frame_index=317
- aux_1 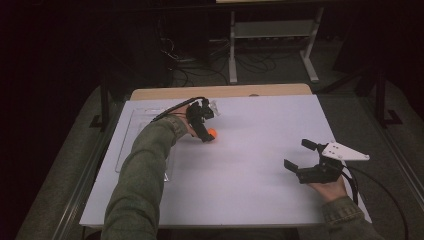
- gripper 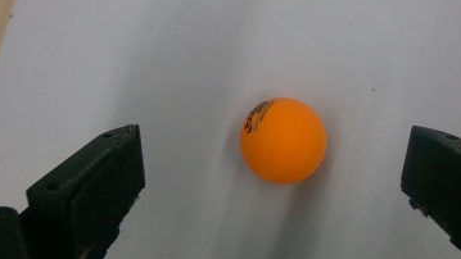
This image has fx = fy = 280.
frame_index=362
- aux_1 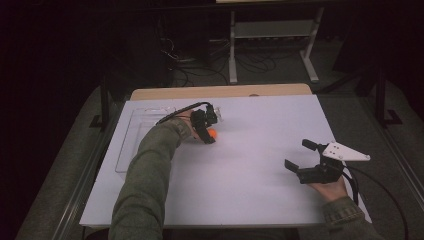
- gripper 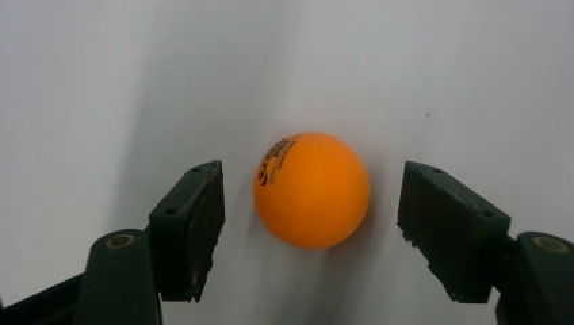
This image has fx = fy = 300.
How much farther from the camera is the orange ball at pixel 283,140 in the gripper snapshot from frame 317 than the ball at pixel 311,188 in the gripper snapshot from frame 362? 2.8 cm
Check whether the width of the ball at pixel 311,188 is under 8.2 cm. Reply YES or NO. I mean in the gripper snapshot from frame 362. YES
